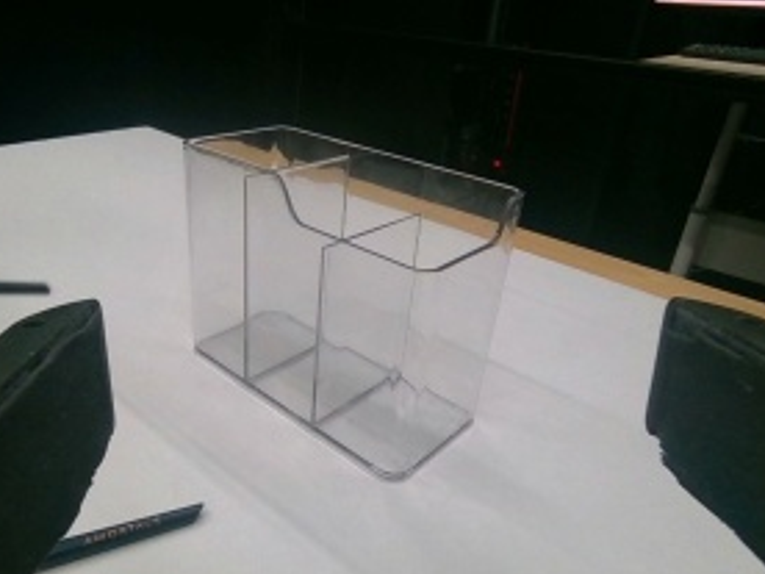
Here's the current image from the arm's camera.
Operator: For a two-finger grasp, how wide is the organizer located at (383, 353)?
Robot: 13.1cm.
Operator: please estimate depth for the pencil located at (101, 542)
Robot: 18.7cm.
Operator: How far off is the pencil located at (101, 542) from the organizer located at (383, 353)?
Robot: 10.8cm.
